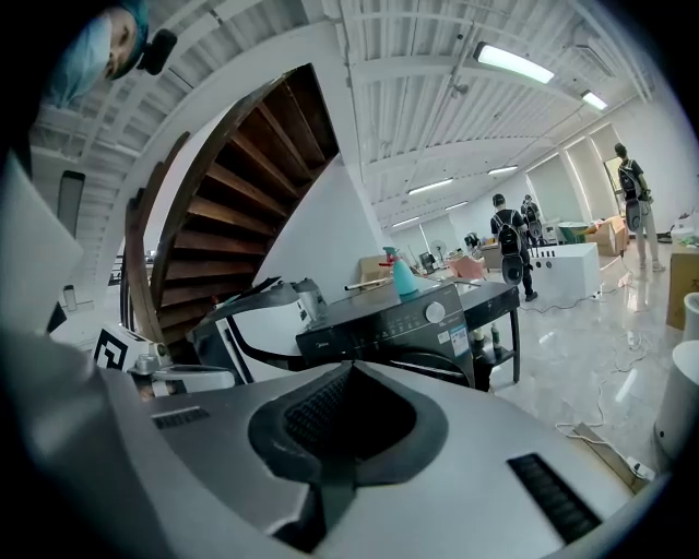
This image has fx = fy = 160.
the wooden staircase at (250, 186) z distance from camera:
1.23m
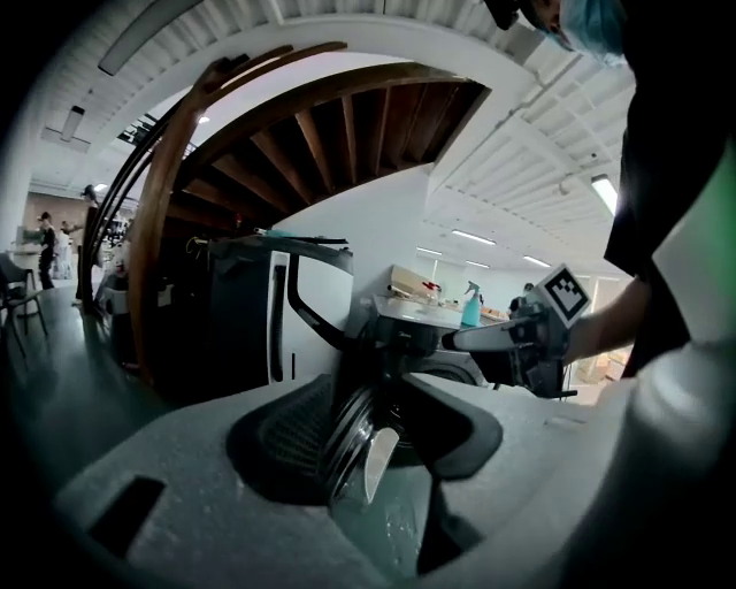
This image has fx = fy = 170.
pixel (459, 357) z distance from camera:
0.62m
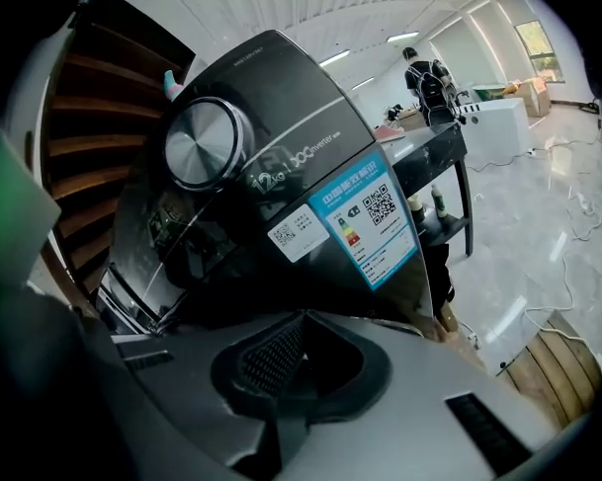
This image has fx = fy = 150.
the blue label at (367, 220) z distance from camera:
0.12m
